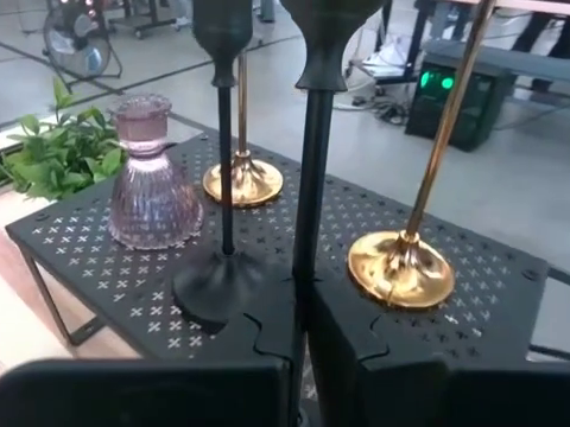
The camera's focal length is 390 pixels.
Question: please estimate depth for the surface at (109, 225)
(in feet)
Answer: 0.9 ft

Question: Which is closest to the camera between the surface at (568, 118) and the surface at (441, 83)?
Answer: the surface at (441, 83)

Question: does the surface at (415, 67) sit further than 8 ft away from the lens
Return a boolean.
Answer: true

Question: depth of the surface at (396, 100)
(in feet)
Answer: 10.1 ft

